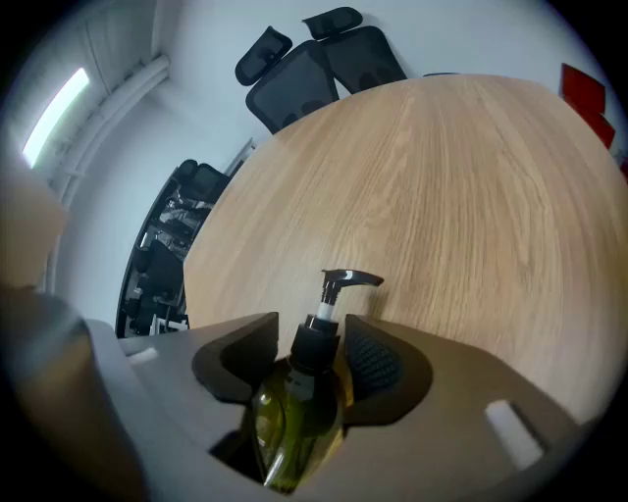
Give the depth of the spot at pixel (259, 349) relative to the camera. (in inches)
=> Around 2.7 in.
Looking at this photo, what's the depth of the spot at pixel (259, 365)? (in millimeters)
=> Maybe 67 mm.
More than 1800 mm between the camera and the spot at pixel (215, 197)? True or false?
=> False.
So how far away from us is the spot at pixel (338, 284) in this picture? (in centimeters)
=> The depth is 8.9 cm.
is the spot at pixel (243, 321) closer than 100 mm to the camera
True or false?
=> True.
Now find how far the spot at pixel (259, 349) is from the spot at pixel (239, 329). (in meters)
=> Around 0.018 m, point to point.
